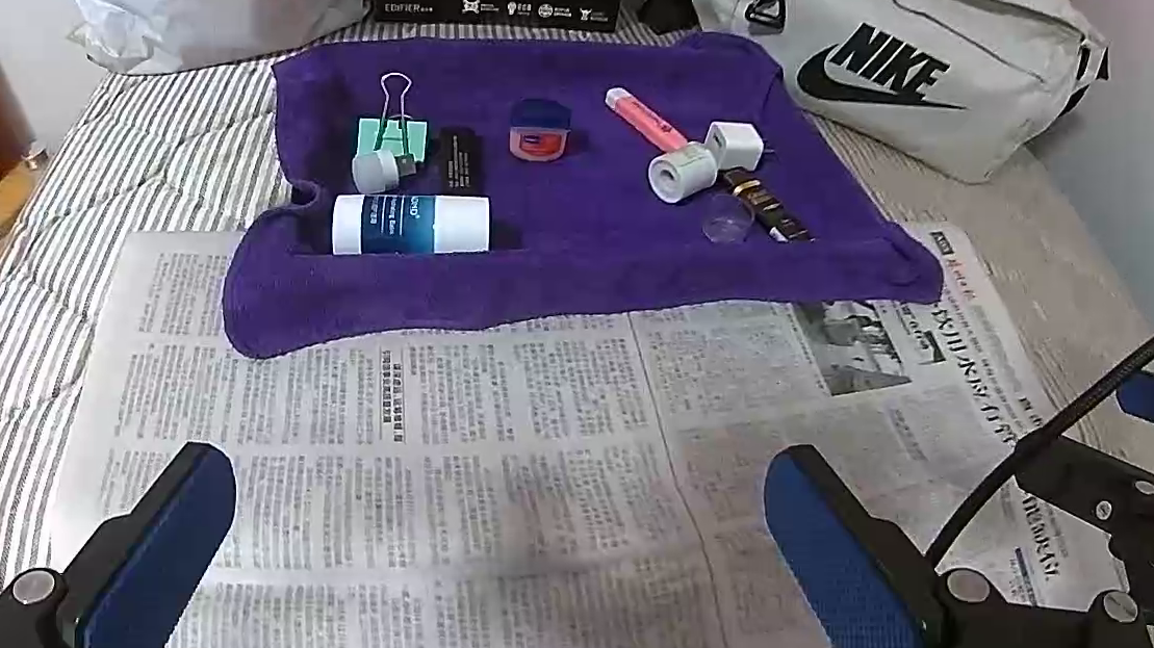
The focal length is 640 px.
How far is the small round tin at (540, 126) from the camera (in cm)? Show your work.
Physical size ≈ 3.8 cm
Opposite edges: (540, 99), (540, 162)
Size in pixels = 162 − 99 = 63 px
Distance from the camera = focal length × physical size / size in pixels = 640 × 3.8 / 63 = 38.6 cm
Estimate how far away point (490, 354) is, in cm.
29.5
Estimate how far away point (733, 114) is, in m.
0.443
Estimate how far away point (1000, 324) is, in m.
0.326
